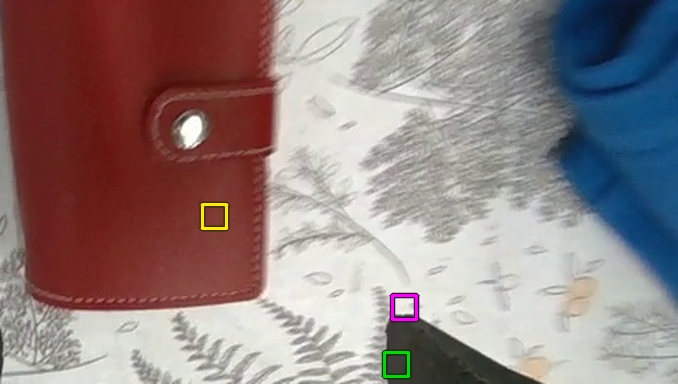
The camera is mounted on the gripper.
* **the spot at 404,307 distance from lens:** 264mm
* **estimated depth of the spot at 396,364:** 125mm
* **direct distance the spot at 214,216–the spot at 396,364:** 91mm
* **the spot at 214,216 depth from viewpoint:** 200mm
